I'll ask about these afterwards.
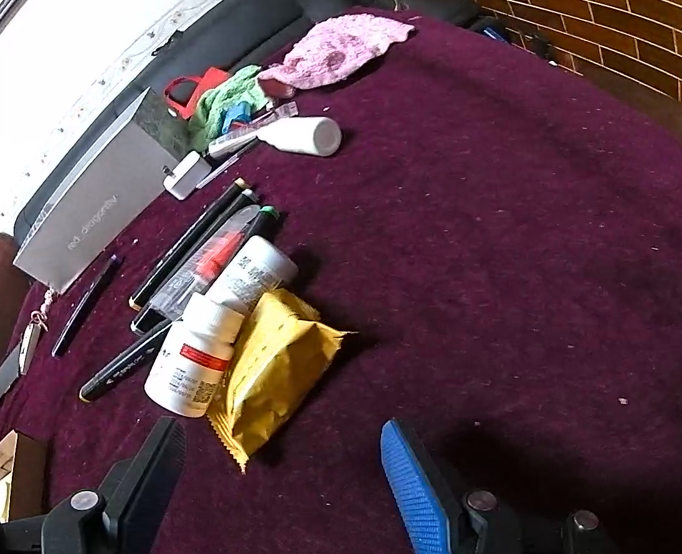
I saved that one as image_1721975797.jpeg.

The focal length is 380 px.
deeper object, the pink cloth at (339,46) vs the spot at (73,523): The pink cloth at (339,46)
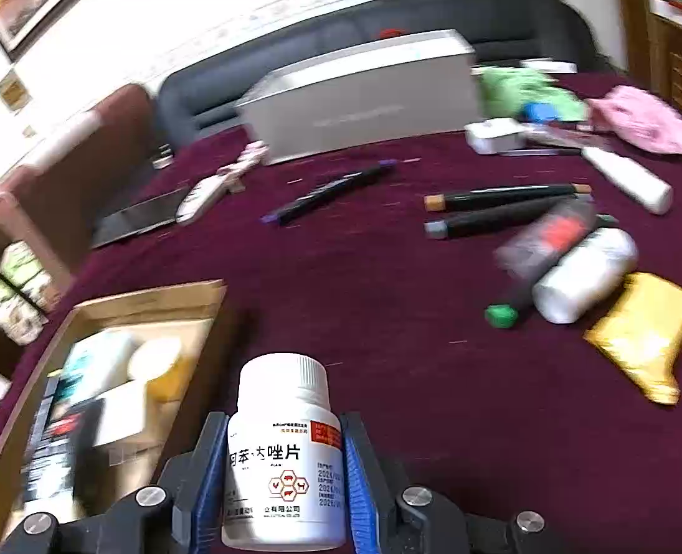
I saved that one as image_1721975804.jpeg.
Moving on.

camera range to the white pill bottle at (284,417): 0.095m
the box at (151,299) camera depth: 0.309m
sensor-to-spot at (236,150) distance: 0.582m
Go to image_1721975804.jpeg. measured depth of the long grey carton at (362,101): 0.410m
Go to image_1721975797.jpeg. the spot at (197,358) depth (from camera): 0.160m
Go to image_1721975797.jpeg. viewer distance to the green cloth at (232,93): 0.452m
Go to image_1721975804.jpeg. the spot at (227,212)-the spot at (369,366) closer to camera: The spot at (369,366)
